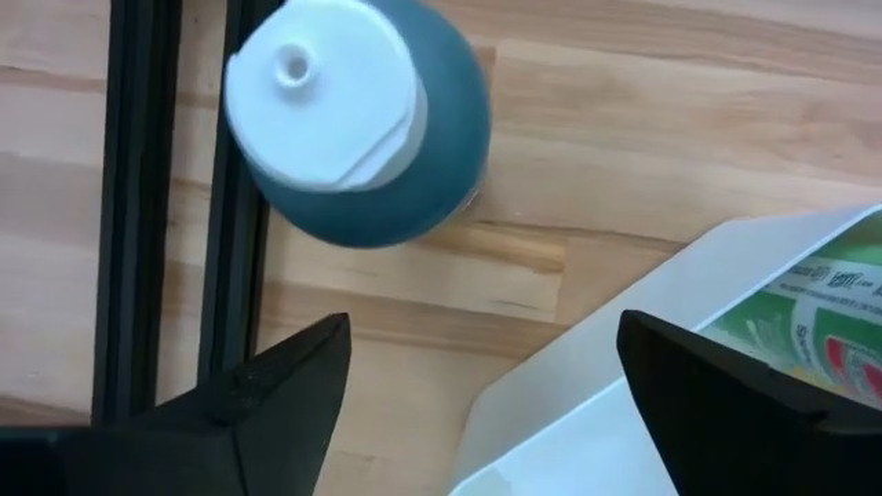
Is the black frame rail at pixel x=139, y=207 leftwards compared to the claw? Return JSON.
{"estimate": true}

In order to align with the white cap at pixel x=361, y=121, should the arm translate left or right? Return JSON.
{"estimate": "left"}

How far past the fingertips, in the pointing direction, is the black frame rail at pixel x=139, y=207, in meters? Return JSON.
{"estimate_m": 0.11}

